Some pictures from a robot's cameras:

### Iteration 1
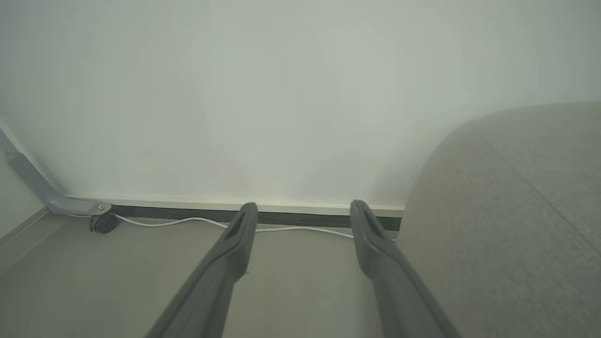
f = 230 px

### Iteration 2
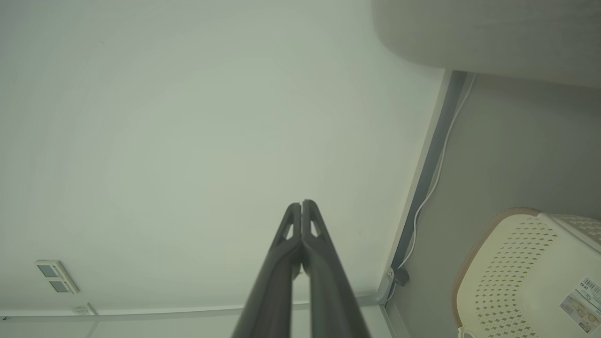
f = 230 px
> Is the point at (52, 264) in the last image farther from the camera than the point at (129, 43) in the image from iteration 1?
Yep.
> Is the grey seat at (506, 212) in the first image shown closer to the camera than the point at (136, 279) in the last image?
Yep.
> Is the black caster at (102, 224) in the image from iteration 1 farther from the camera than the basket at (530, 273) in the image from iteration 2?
Yep.
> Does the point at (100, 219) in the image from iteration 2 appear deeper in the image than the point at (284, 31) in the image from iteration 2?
Yep.
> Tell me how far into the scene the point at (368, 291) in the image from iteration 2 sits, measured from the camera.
Around 100.3 centimetres.
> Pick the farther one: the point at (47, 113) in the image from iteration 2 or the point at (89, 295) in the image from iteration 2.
The point at (89, 295) in the image from iteration 2.
